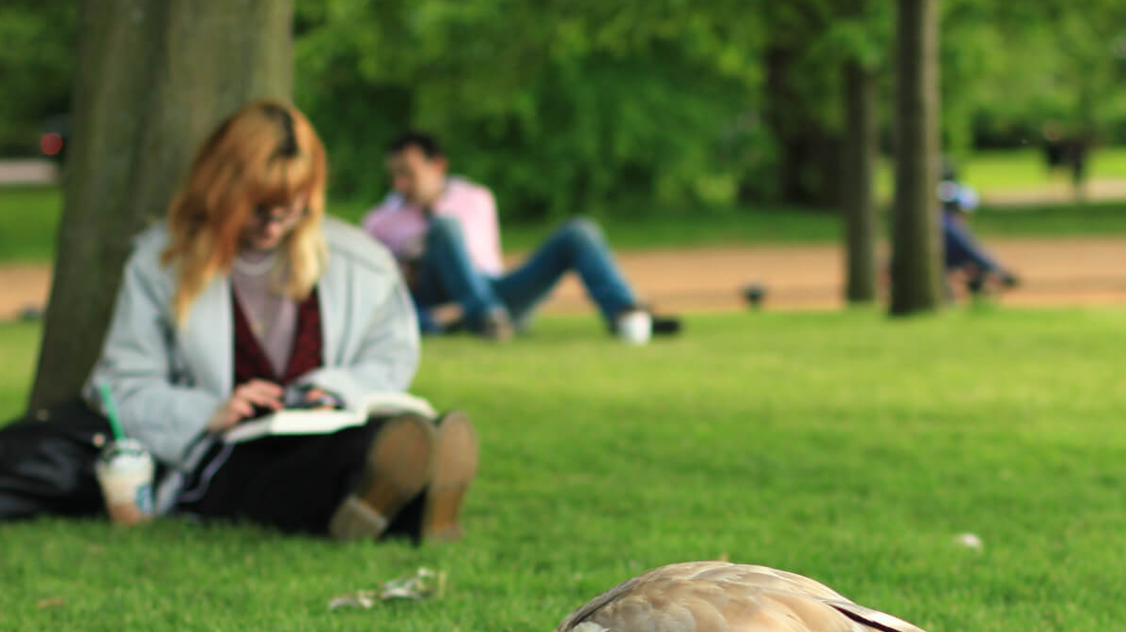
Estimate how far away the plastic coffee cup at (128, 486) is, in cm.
744.1
